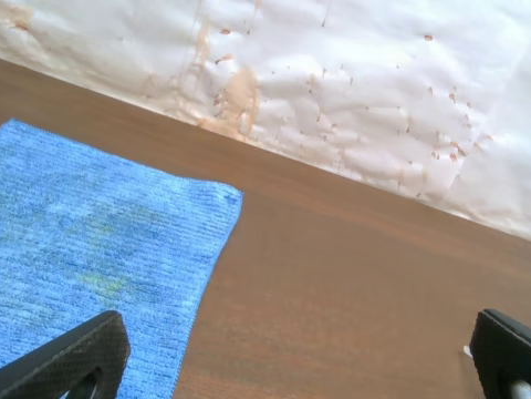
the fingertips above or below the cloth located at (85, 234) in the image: below
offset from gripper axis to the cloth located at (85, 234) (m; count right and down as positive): [-0.198, 0.097]
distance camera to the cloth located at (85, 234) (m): 0.322
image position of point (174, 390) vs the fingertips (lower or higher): lower
